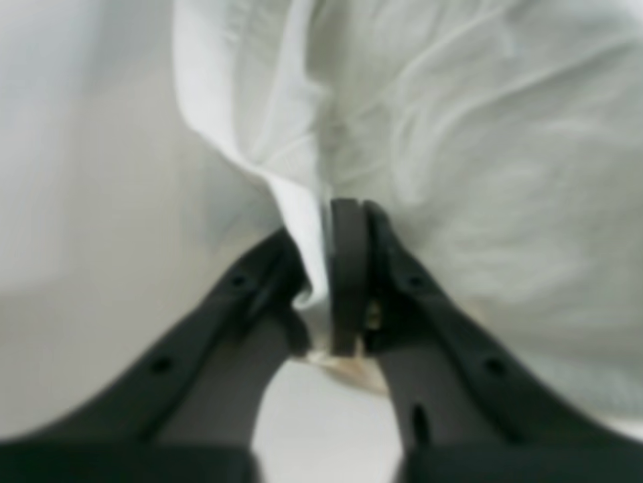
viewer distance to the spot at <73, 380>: 97 millimetres
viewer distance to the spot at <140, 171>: 103 millimetres
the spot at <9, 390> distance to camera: 94 millimetres
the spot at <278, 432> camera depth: 110 millimetres
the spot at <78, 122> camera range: 98 millimetres
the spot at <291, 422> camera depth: 111 millimetres
